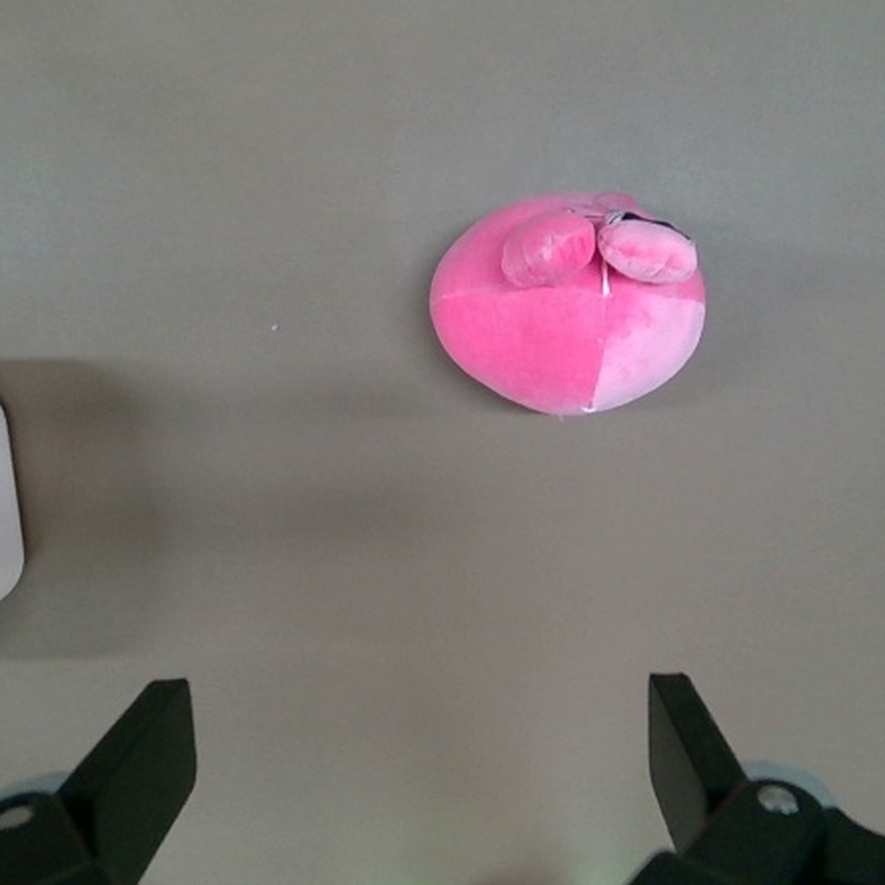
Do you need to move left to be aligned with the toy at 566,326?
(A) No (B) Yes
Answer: A
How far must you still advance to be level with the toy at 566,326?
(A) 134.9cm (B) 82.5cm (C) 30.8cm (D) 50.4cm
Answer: C
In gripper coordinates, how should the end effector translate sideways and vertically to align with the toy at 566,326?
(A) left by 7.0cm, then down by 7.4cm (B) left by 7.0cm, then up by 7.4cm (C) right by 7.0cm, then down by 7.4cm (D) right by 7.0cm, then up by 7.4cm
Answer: D
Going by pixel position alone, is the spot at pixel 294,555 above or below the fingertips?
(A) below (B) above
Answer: B
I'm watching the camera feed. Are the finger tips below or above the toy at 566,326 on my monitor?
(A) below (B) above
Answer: A
